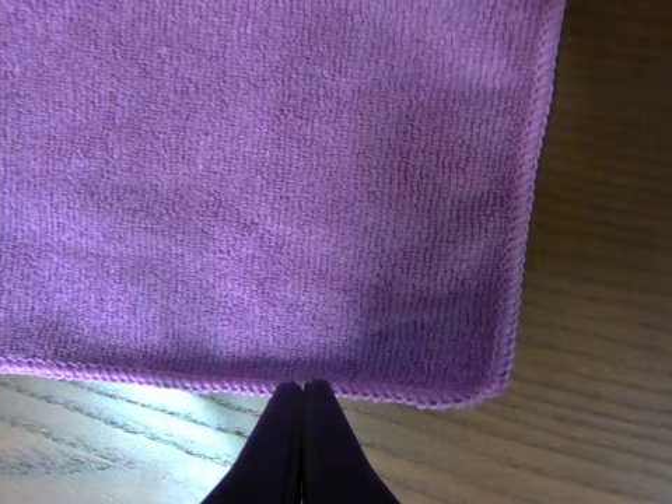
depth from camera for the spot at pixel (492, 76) Depth: 12.0 cm.
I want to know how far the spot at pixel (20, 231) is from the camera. Approximately 12.5 cm.
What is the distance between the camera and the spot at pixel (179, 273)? It's about 12.7 cm away.
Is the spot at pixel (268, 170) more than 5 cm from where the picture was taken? Yes.
